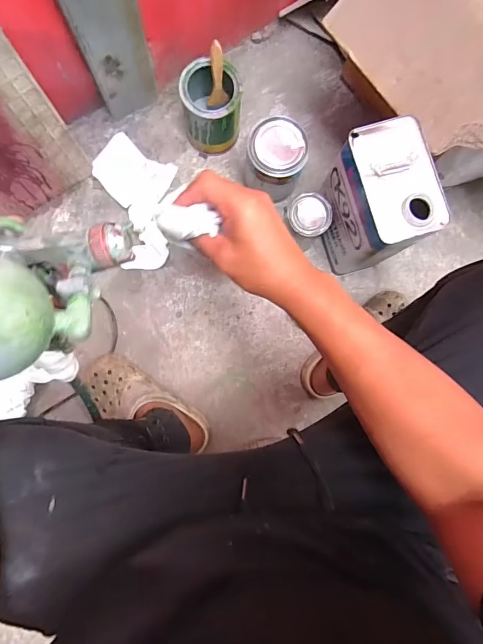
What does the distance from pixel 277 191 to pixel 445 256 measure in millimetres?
358

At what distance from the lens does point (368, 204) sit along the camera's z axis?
20.86 inches

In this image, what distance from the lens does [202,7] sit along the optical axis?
0.669m

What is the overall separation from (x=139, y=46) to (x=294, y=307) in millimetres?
549

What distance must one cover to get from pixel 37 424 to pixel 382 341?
0.355m

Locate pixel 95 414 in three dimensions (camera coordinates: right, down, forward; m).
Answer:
(-0.198, 0.125, 0.528)

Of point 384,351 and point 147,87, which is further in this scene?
point 147,87

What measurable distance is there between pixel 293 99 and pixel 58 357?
70.9cm

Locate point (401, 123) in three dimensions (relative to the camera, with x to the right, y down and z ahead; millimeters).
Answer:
(218, -270, 532)

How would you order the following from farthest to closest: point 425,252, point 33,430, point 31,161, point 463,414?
point 425,252, point 31,161, point 33,430, point 463,414

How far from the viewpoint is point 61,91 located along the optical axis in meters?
0.662

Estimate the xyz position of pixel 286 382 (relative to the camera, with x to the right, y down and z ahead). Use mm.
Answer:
(88, 118, 756)

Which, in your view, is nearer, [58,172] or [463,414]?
[463,414]

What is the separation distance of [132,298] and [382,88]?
533mm

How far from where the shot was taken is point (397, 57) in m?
0.533

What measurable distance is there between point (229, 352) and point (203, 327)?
69 millimetres

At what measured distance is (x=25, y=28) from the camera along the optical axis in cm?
52.6

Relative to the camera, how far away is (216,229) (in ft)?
1.106

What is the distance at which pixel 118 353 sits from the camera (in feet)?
2.398

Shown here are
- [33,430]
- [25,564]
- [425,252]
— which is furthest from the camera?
[425,252]

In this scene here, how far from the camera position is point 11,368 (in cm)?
21.1

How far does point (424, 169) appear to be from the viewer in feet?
1.727

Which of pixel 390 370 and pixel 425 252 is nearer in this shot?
pixel 390 370
